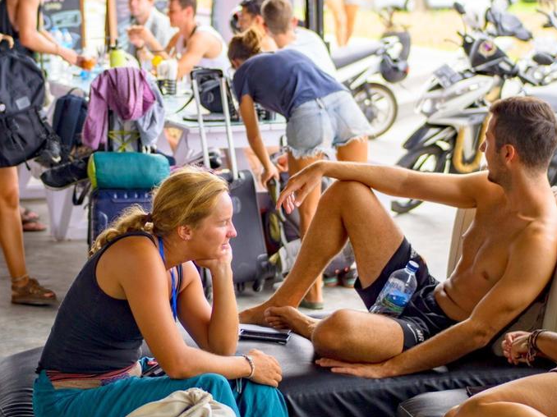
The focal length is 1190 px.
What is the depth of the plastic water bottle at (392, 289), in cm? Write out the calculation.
Endpoints: (415, 260), (382, 315)
Real size ≈ 22.9 cm
Apparent size = √((415 - 382)² + (315 - 260)²) = 64 px
Distance = focal length × real size / apparent size = 1190 × 22.9 / 64 = 425.8 cm
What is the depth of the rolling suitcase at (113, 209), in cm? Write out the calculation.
Endpoints: (87, 206), (151, 206)
Real size ≈ 32.5 cm
Apparent size = 151 - 87 = 64 px
Distance = focal length × real size / apparent size = 1190 × 32.5 / 64 = 604.3 cm
